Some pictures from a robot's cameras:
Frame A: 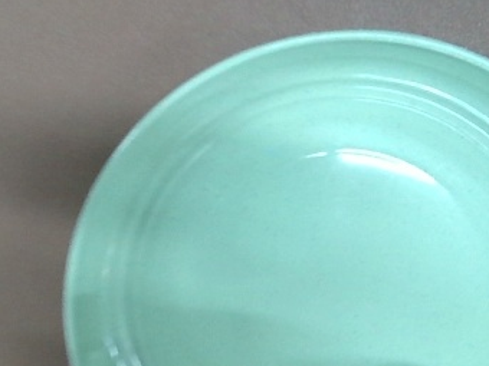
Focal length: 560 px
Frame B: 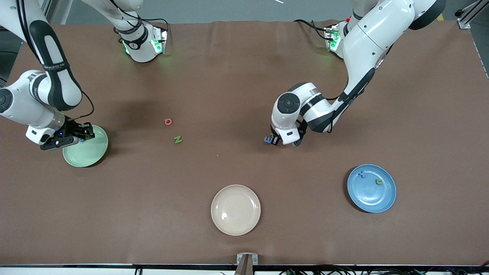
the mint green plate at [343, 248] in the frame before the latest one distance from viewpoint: 0.211 m.
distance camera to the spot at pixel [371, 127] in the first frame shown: 0.205 m.
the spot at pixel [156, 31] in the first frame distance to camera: 0.209 m.
